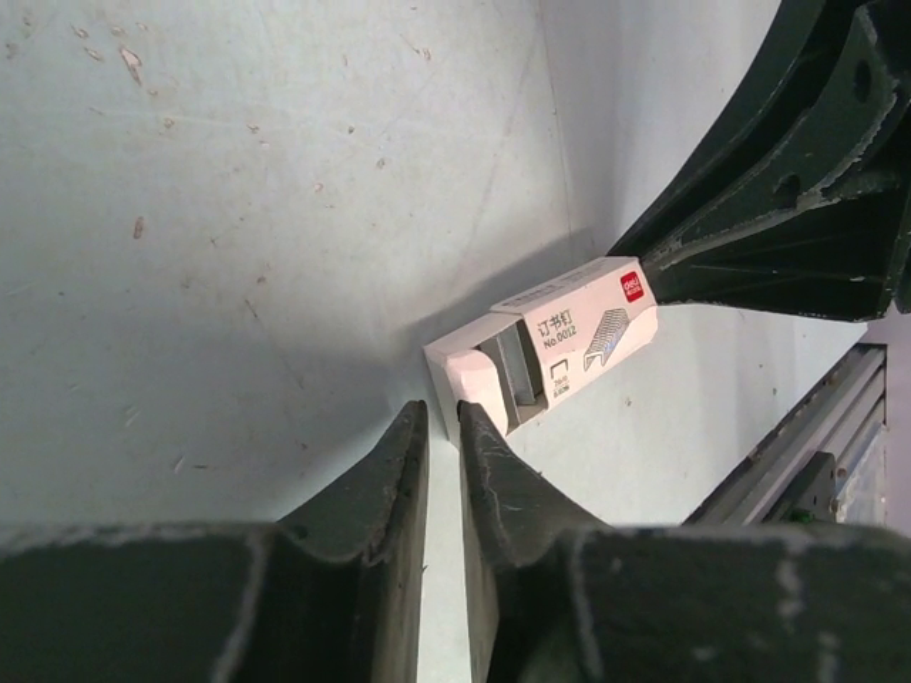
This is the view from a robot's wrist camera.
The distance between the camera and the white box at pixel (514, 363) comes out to 0.163 metres.
